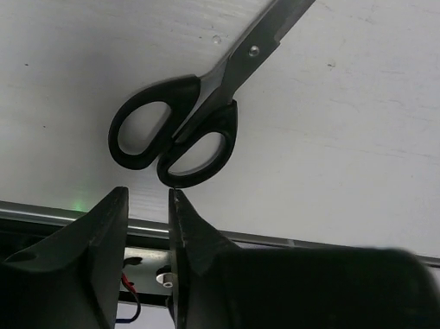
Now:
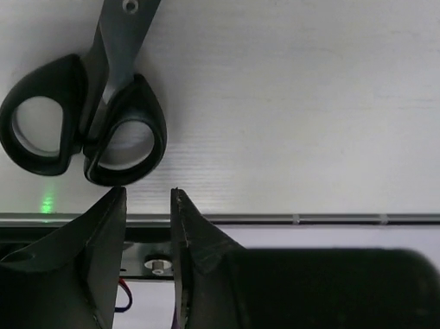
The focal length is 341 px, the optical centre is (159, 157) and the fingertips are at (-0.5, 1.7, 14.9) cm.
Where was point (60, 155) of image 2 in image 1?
[146, 152]
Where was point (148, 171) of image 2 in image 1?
[204, 180]
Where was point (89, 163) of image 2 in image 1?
[164, 164]
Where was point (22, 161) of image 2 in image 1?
[116, 153]
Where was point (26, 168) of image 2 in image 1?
[116, 160]
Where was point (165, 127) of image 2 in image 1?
[234, 144]
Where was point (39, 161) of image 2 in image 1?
[128, 156]
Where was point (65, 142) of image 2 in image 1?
[159, 141]
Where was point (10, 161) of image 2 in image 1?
[105, 153]
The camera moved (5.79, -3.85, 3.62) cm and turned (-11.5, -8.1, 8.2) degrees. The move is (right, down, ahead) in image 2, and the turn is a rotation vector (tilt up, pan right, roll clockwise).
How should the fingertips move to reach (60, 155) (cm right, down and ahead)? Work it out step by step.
In image 1: (146, 152)
Lens distortion: small
Corrected for the turn = (146, 152) rotated by (11.5, 8.1, -8.2) degrees = (189, 81)
Shift in x = 189 − 60 = 129 px
Pixels from centre = 189 − 159 = 30 px
Depth = (focal length × move right − pixels from centre × move ahead) ÷ shift = (341 × 5.79 − 30 × 3.62) ÷ 129 = (1974.39 − 108.6) ÷ 129 = 1865.79 ÷ 129 = 14.5 cm
Right of the camera = (x − centre x) × depth ÷ focal length = (60 − 159) × 14.5 ÷ 341 = -4.2 cm
Down from the camera = (y − centre y) × depth ÷ focal length = (155 − 157) × 14.5 ÷ 341 = -0.1 cm
From the fingertips = (right, down, depth) − fingertips = (-4.2, -0.1, 14.5) − (-0.5, 1.7, 14.9) = (-3.7, -1.8, -0.4) cm
Between the fingers? maybe
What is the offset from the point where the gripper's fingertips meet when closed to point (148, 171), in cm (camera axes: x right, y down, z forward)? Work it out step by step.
In image 1: (204, 180)
Lens distortion: small
Corrected for the turn = (204, 180) rotated by (11.5, 8.1, -8.2) degrees = (253, 101)
Shift in x = 253 − 148 = 105 px
Pixels from centre = 253 − 159 = 94 px
Depth = (focal length × move right − pixels from centre × move ahead) ÷ shift = (341 × 5.79 − 94 × 3.62) ÷ 105 = (1974.39 − 340.28) ÷ 105 = 1634.11 ÷ 105 = 15.6 cm
Right of the camera = (x − centre x) × depth ÷ focal length = (148 − 159) × 15.6 ÷ 341 = -0.5 cm
Down from the camera = (y − centre y) × depth ÷ focal length = (171 − 157) × 15.6 ÷ 341 = 0.6 cm
From the fingertips = (right, down, depth) − fingertips = (-0.5, 0.6, 15.6) − (-0.5, 1.7, 14.9) = (0.0, -1.1, 0.7) cm
Between the fingers? maybe
